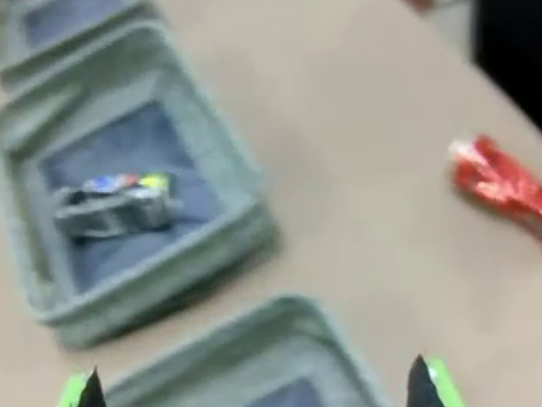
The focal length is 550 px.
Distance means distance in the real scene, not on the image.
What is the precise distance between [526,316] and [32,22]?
79.2 centimetres

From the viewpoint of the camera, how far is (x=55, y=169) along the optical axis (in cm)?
59.1

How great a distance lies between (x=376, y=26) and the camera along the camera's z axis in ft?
2.110

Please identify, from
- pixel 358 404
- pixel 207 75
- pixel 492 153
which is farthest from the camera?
pixel 207 75

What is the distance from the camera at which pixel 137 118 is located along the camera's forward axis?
0.611 m

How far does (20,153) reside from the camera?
589 millimetres

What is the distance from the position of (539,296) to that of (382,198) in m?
0.167

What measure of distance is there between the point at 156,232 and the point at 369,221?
7.83 inches

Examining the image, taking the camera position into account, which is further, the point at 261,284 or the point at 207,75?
the point at 207,75

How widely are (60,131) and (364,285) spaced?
0.383 meters

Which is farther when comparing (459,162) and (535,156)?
(535,156)

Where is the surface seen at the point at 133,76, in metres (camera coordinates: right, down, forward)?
(-0.157, -0.147, 0.620)

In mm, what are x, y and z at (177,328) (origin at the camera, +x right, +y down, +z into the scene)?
(-80, 107, 467)

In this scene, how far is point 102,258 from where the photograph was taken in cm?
51.3

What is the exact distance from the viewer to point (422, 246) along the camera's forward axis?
473mm

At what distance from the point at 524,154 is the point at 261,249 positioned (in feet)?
0.895

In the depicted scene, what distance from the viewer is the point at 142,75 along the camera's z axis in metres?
0.620

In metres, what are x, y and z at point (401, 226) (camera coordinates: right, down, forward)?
(0.116, 0.020, 0.487)

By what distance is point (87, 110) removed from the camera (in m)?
0.613

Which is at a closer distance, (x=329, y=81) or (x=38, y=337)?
(x=38, y=337)

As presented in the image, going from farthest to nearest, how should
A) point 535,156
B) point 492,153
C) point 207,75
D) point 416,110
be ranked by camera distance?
point 207,75 → point 416,110 → point 535,156 → point 492,153

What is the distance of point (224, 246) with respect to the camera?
0.443 metres

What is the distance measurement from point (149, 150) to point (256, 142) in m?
0.114
